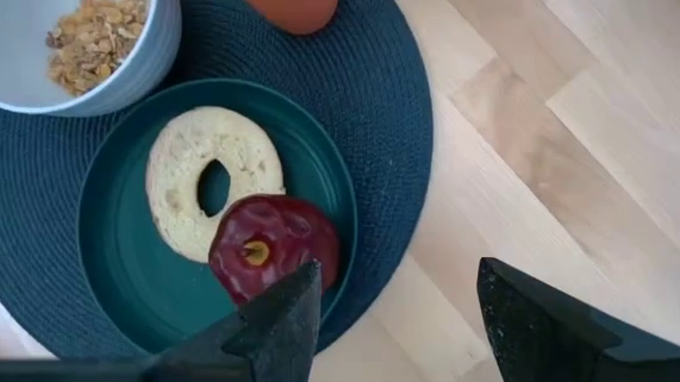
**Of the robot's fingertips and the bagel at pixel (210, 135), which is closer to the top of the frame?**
The bagel at pixel (210, 135) is closer to the top edge than the robot's fingertips.

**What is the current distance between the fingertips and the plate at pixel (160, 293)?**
9.5 in in a straight line.

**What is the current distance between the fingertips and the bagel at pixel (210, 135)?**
8.5 in in a straight line.

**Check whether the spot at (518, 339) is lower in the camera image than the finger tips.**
Yes.

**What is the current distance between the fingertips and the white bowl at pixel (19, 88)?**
12.4 in in a straight line.

